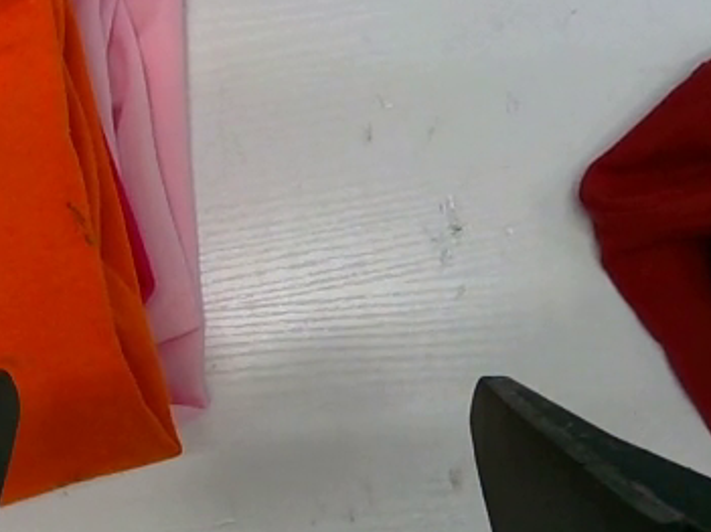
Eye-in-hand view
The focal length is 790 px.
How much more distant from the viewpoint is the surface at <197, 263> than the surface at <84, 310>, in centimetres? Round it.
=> 8 cm
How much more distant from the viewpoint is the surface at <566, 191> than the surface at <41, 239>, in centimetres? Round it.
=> 9 cm
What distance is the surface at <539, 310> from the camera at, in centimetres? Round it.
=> 28 cm
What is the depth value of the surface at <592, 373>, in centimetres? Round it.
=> 28 cm
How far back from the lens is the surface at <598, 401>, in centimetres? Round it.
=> 28 cm
